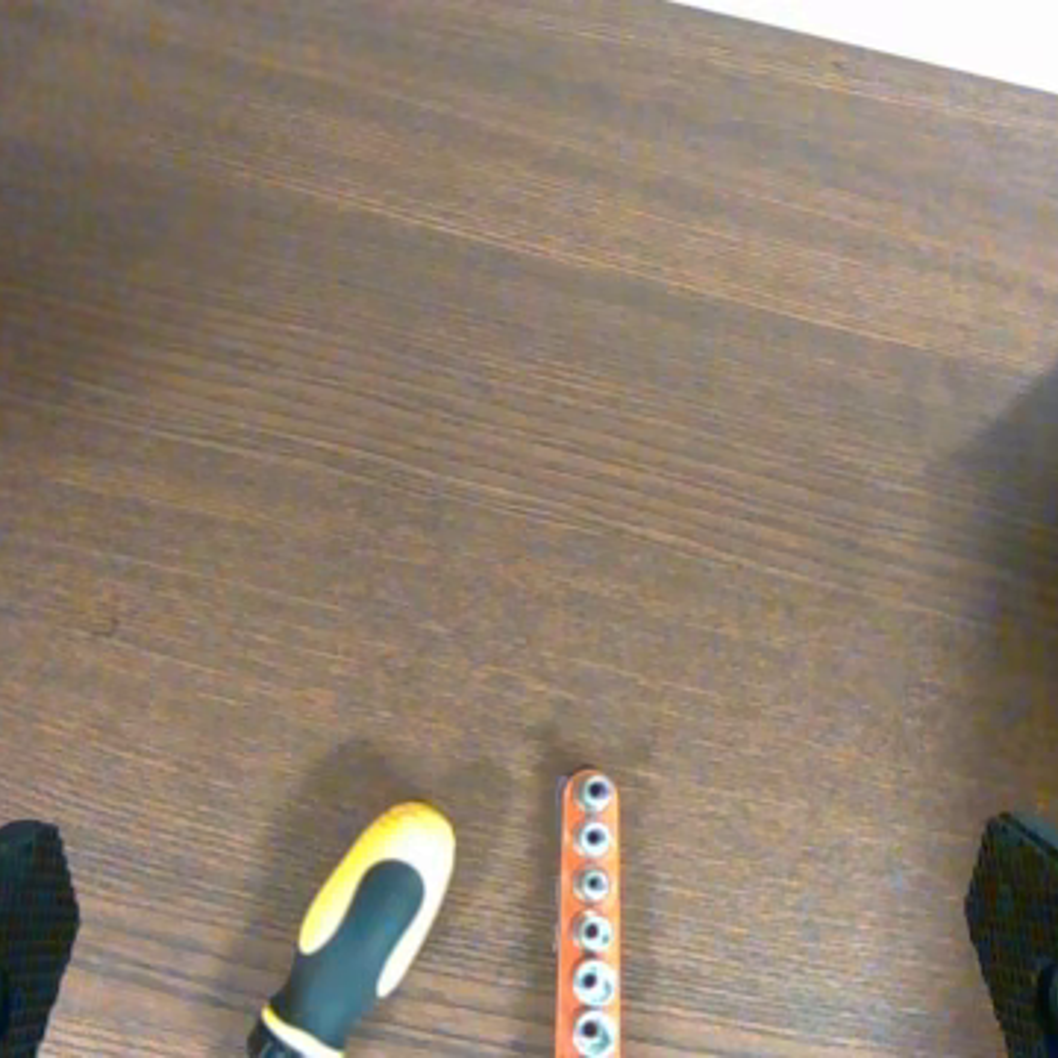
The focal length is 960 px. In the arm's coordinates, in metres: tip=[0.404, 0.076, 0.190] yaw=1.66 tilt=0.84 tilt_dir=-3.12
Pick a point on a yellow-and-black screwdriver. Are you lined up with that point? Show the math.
Yellow-and-black screwdriver: pixel (380, 897)
Where the gripper would land, going straight down: (475, 895)
Gap right in the picture: about -0.025 m
Gap up in the picture: about -0.002 m
Picture right, in the arm's axes = (cos(yaw), sin(yaw)) = (cos(1.66), sin(1.66)) = (-0.089, 0.996)
Picture up, in the arm's axes = (-sin(yaw), cos(yaw)) = (-0.996, -0.089)
Move = gap right * picture right + gap up * picture up = -0.025 * (-0.089, 0.996) + (-0.002) * (-0.996, -0.089) = (0.004, -0.025) m
Goal = tip + move = (0.404, 0.076) + (0.004, -0.025) = (0.408, 0.051) m
Distance to move = sqrt(0.004^2 + (-0.025)^2) = 0.025 m
Lined up (within 0.02 m)? 0.025 >= 0.02, so no
